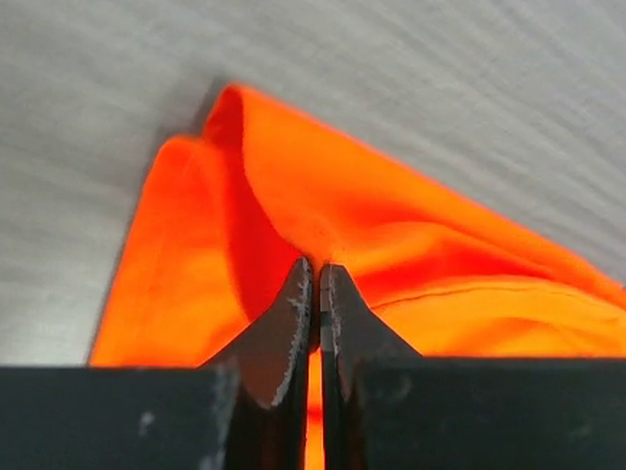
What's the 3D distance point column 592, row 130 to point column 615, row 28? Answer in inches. 2.5 inches
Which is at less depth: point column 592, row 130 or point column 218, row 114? point column 218, row 114
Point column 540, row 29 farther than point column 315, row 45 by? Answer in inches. 2.6 inches
